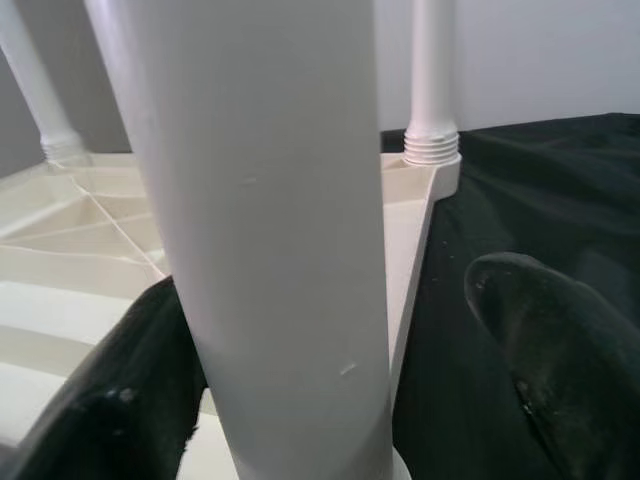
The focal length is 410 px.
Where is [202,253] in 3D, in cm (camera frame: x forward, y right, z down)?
(6.0, -1.8, 0.3)

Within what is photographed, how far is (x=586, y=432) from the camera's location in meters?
0.062

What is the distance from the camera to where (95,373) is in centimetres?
5.8

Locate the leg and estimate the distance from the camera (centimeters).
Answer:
[270, 230], 5.6 centimeters

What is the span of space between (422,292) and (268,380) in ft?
0.582

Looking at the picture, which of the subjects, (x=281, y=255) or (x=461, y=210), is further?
(x=461, y=210)

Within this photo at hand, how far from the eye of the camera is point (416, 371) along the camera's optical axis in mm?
180

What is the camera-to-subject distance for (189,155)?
5.6 centimetres

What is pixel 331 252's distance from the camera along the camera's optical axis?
58 mm

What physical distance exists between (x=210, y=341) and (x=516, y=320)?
5.6cm

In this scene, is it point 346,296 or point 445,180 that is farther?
point 445,180

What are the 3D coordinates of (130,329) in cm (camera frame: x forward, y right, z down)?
(6.3, -3.0, 1.5)

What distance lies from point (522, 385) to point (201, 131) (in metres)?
0.068

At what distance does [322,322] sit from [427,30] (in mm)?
289

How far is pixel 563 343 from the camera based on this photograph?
66 mm

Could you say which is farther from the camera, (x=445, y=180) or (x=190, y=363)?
(x=445, y=180)

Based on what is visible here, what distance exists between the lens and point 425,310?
216mm

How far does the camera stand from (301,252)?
0.057 metres
